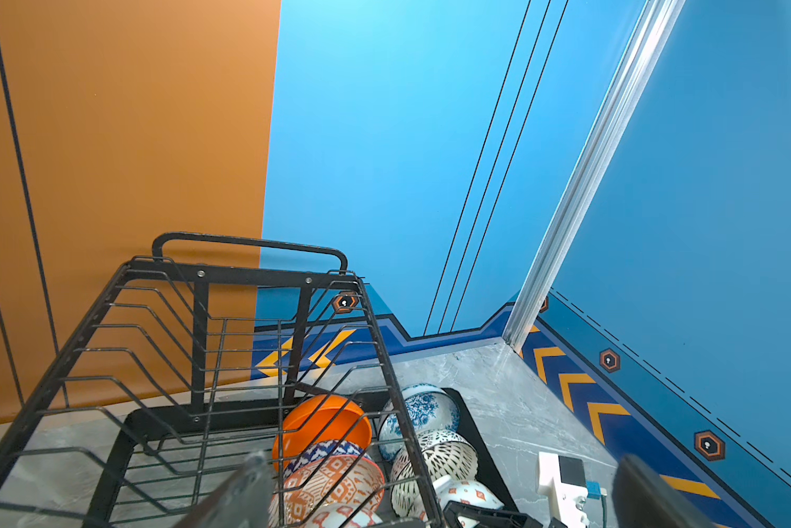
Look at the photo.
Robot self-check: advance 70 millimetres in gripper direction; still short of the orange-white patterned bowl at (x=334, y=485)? Yep
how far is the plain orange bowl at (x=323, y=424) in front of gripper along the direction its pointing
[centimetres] Roughly 23.3 centimetres.
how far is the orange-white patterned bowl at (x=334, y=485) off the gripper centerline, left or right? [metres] Looks like 0.100 metres left.
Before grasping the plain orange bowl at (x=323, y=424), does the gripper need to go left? Yep
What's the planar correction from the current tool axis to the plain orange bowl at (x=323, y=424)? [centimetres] It's 13.6 centimetres left and 23.9 centimetres down.
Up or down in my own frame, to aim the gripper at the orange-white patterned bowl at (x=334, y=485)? Shift down.
